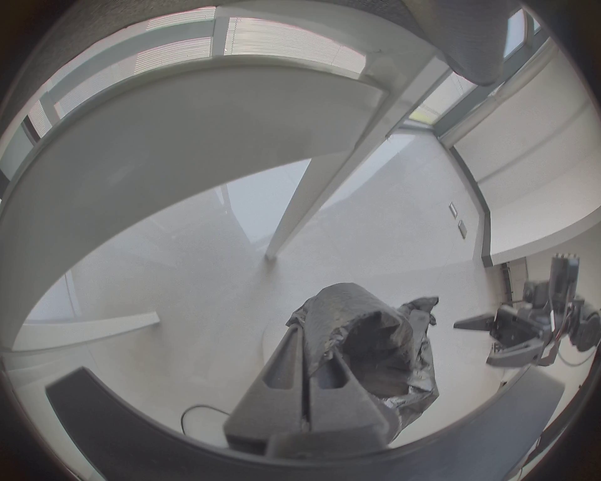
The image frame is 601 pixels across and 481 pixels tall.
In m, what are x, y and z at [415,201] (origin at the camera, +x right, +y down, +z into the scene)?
(0.591, -0.202, 0.721)

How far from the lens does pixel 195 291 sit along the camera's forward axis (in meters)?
0.324

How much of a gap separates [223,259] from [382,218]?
1.867 ft

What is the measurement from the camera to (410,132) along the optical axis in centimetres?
107.3

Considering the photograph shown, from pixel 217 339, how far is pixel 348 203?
561 millimetres

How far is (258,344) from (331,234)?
36.1 cm

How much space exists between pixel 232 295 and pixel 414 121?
1.948 meters

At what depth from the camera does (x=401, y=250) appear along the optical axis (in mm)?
577

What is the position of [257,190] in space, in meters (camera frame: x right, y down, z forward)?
(-0.128, -0.145, 0.449)

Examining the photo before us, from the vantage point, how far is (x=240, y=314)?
344 mm

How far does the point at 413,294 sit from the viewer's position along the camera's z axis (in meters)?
0.537

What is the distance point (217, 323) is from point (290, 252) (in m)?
0.253

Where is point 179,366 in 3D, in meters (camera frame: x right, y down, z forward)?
(-0.285, 0.294, 0.257)

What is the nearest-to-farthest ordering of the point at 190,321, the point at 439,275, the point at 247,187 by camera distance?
the point at 190,321
the point at 247,187
the point at 439,275

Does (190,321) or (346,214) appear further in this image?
(346,214)

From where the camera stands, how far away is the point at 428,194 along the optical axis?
81.1 centimetres

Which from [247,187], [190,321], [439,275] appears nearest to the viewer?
[190,321]

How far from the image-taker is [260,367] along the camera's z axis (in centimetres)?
32.2

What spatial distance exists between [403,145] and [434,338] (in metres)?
1.176

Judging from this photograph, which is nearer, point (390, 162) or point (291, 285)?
point (291, 285)

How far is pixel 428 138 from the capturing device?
127.9cm

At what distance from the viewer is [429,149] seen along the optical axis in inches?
44.91

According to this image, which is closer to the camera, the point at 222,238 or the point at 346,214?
the point at 222,238
